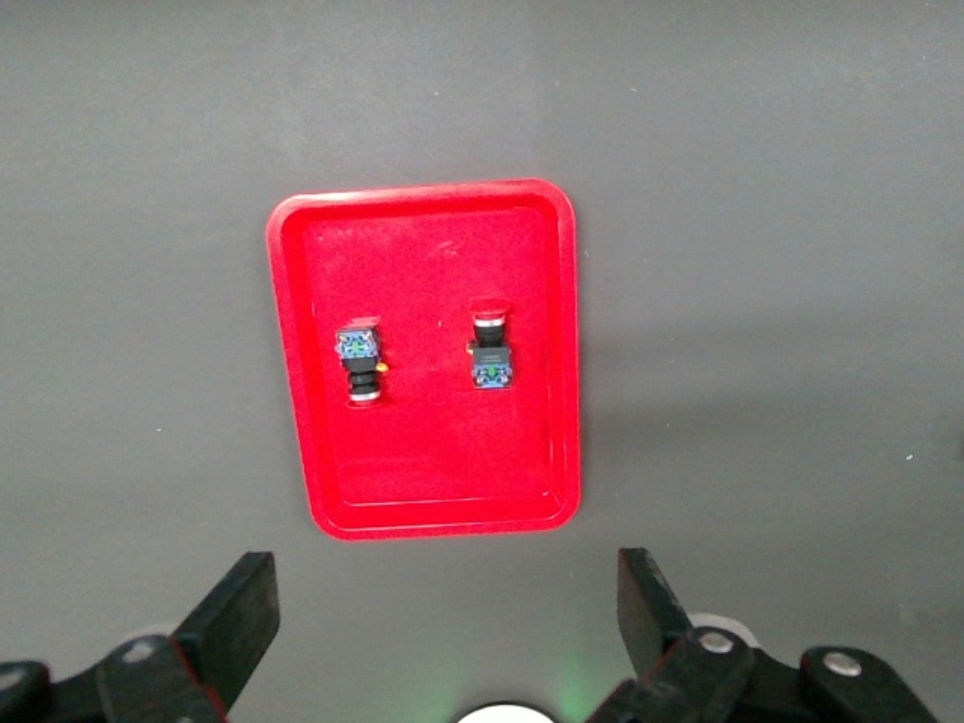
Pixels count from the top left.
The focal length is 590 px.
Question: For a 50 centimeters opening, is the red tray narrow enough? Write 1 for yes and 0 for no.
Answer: 1

